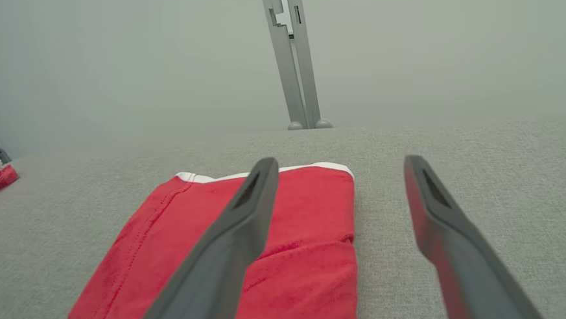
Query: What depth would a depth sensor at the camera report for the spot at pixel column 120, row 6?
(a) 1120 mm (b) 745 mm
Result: b
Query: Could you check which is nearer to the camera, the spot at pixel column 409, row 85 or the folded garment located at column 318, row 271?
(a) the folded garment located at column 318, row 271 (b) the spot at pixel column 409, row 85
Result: a
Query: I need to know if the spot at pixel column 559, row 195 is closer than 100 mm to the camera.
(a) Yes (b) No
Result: b
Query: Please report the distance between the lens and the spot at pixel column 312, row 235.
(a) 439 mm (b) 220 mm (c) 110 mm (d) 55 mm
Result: b
